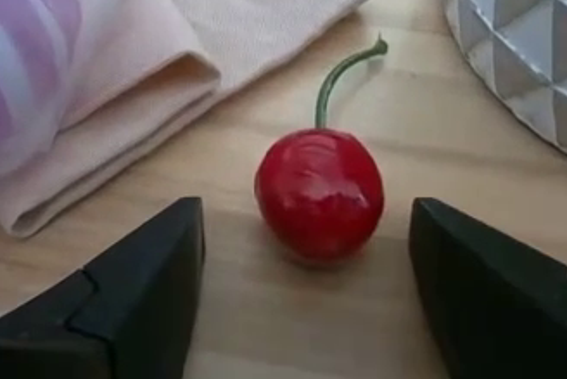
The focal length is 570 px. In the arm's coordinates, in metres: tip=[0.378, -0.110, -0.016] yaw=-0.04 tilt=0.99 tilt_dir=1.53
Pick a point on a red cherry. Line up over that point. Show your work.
Red cherry: pixel (322, 191)
Spot straight below the gripper: (318, 223)
Gap right in the picture ≈ -0.001 m
Gap up in the picture ≈ -0.002 m
Picture right, in the arm's axes = (cos(yaw), sin(yaw)) = (cos(-0.04), sin(-0.04)) = (0.999, -0.040)
Picture up, in the arm's axes = (-sin(yaw), cos(yaw)) = (0.040, 0.999)
Move = gap right * picture right + gap up * picture up = -0.001 * (0.999, -0.040) + (-0.002) * (0.040, 0.999) = (-0.001, -0.002) m
Target = tip + move = (0.378, -0.110) + (-0.001, -0.002) = (0.377, -0.112) m
Distance to move = sqrt((-0.001)^2 + (-0.002)^2) = 0.002 m
Lined up to begin with (within 0.02 m)? 0.002 < 0.02, so yes
